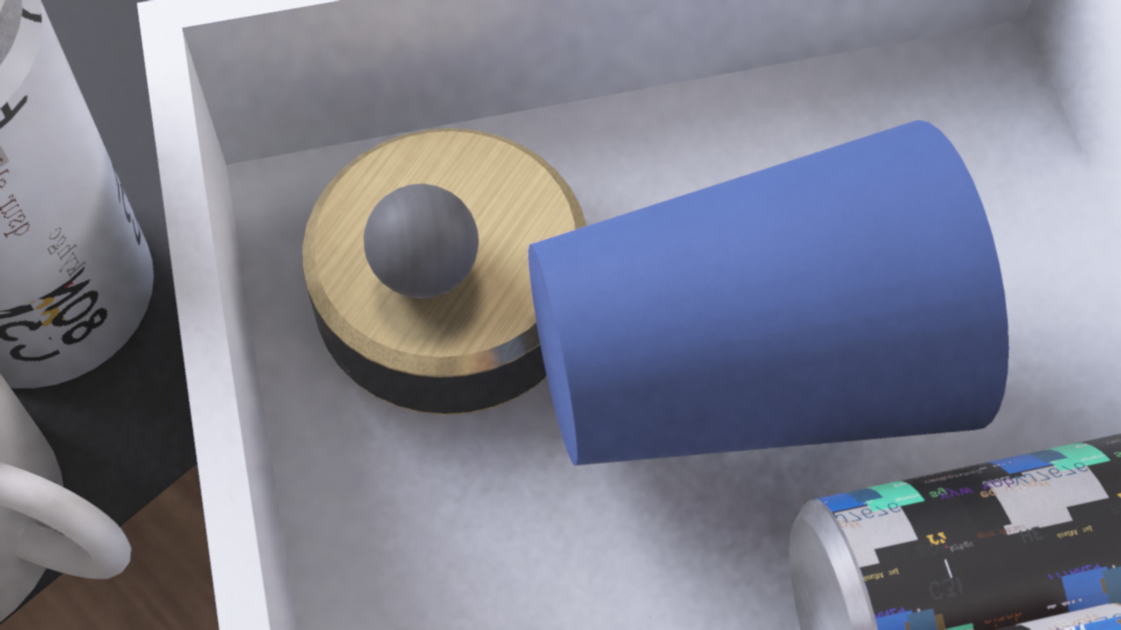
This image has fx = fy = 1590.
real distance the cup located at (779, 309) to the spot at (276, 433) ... 16.6 centimeters
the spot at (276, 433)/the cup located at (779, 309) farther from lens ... the spot at (276, 433)
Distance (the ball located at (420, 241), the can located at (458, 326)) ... 3.3 centimeters
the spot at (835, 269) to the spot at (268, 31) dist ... 18.5 centimeters
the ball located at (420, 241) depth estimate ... 43.4 centimeters
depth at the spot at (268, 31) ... 46.9 centimeters
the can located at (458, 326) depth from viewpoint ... 45.6 centimeters
